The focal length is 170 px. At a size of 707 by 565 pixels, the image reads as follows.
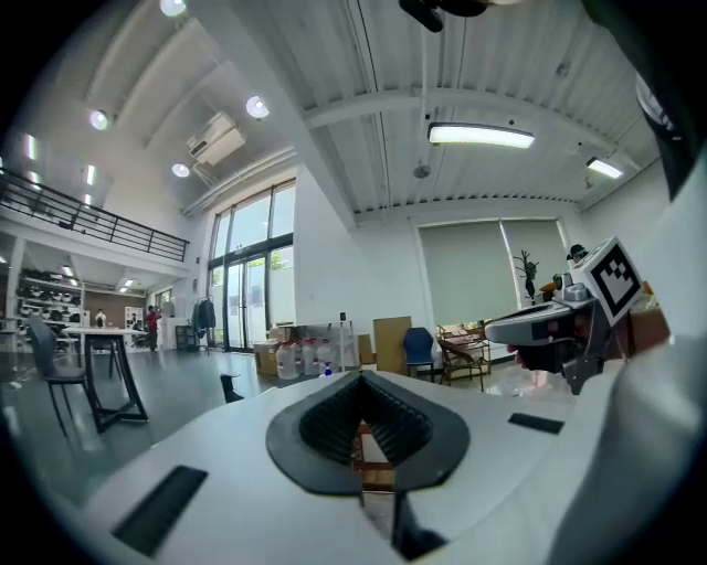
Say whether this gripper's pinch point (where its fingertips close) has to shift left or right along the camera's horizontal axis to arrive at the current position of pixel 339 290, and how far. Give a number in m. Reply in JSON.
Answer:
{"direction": "left", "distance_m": 0.291}

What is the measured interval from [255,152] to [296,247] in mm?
3225

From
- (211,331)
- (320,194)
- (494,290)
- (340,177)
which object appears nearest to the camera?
(340,177)

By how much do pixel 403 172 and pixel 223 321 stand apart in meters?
5.189

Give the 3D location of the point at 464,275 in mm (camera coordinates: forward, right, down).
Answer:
(2507, 1808, -186)

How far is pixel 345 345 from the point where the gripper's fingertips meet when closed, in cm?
237.4

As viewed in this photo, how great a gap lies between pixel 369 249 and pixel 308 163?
5.499 feet

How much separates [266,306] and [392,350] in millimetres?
2820

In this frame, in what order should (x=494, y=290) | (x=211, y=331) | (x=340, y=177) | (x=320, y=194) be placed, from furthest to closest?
1. (x=211, y=331)
2. (x=320, y=194)
3. (x=494, y=290)
4. (x=340, y=177)

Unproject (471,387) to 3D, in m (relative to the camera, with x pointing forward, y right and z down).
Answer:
(1.705, 1.478, 1.310)

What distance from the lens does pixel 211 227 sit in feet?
13.983

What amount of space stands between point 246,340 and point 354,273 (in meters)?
3.160

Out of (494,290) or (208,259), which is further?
(208,259)

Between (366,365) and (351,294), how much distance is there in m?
1.202

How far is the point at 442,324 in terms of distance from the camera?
98.17 inches

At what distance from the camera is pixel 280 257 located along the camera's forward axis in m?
3.632

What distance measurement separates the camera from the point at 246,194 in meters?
3.999

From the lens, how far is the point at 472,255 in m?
2.508

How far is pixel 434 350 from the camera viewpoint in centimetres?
237.1

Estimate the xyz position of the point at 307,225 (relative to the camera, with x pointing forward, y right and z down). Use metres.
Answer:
(3.151, -0.965, -1.214)

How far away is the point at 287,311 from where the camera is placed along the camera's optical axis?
3.424 metres

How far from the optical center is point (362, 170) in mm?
1884

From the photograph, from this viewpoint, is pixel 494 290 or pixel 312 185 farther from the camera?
pixel 312 185

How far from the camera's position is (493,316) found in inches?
91.73

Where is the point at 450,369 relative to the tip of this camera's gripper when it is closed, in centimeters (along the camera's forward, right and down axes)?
(177.9, 121.9, 103.1)

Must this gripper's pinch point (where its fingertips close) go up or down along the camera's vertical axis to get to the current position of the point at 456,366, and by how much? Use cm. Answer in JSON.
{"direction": "down", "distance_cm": 95.4}

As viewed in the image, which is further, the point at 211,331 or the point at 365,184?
the point at 211,331
